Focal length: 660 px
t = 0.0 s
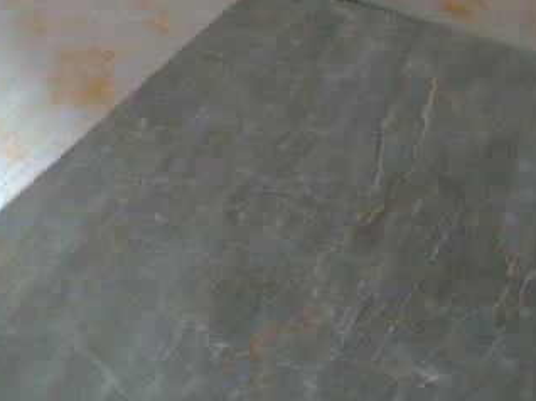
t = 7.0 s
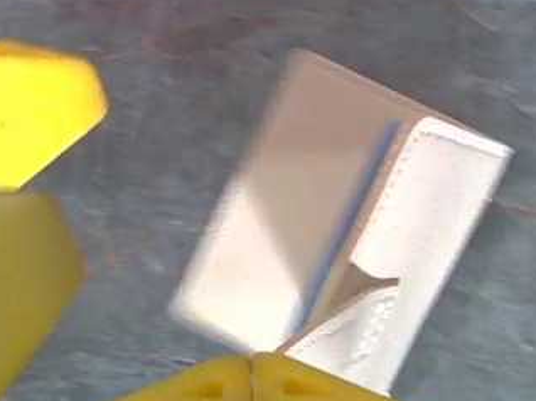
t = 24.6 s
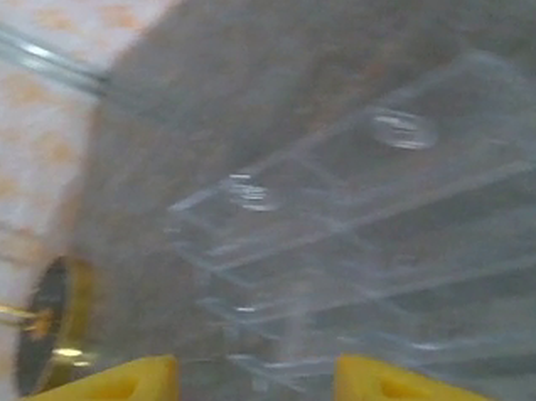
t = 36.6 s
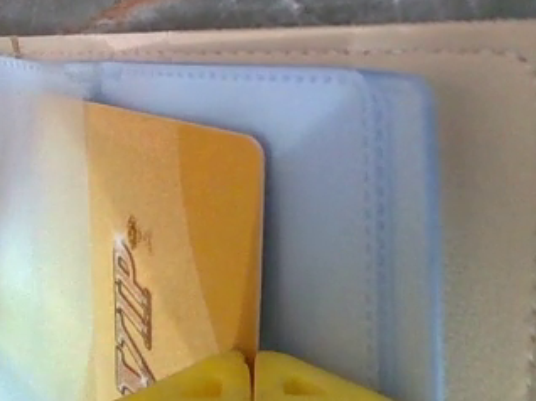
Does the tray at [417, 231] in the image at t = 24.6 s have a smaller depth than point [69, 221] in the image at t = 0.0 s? Yep.
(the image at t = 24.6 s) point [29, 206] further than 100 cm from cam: Nope.
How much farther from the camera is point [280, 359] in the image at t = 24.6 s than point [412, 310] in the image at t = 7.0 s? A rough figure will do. 18 cm.
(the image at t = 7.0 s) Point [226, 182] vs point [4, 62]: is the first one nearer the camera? Nope.
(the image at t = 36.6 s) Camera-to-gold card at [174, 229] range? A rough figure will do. 10 cm.
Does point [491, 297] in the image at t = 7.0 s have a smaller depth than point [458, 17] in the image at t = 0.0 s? Yep.
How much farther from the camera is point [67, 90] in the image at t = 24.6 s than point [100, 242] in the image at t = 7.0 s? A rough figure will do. 63 cm.
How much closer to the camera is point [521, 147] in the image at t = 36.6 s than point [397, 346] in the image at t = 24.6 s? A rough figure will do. 25 cm.
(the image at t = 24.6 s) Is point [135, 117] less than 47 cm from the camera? Nope.
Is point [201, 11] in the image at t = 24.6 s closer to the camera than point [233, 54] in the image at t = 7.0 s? Nope.
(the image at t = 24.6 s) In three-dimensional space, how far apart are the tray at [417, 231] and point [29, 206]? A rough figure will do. 70 cm.
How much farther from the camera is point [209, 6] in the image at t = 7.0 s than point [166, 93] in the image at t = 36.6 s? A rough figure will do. 19 cm.
